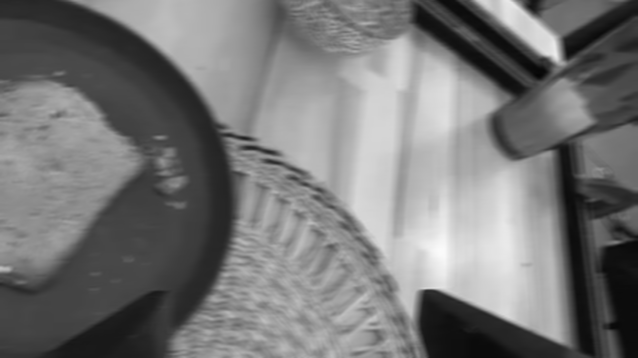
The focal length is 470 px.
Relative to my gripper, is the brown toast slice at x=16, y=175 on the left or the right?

left

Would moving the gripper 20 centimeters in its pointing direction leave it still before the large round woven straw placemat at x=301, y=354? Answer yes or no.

No

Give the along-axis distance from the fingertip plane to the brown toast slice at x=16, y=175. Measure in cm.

12

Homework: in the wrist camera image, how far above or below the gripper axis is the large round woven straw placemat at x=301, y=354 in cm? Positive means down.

+12

